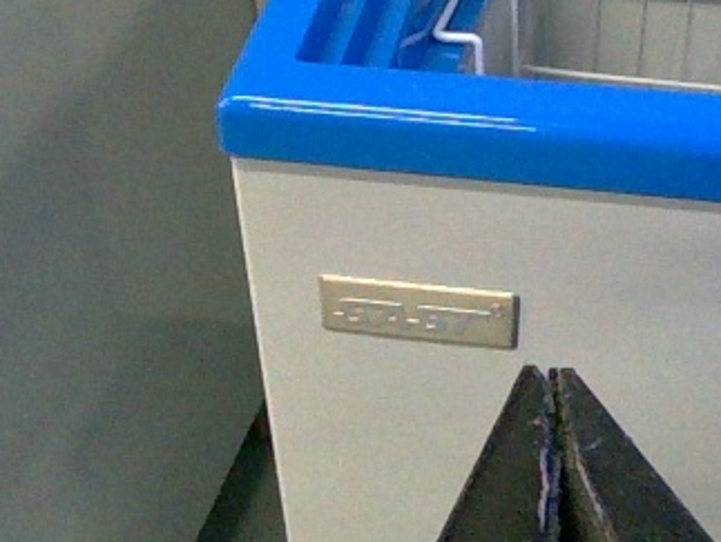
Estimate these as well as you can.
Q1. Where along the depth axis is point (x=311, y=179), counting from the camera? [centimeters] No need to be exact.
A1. ~29 cm

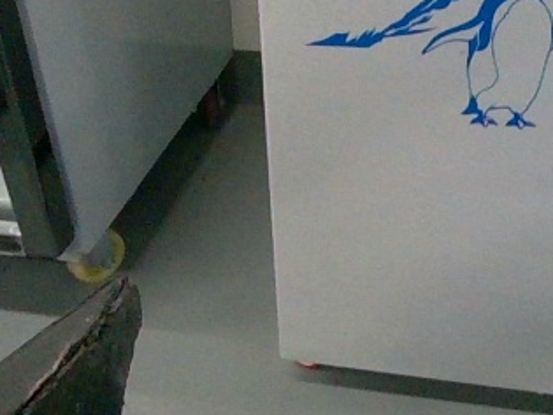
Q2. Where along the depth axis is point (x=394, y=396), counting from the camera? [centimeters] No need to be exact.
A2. ~72 cm

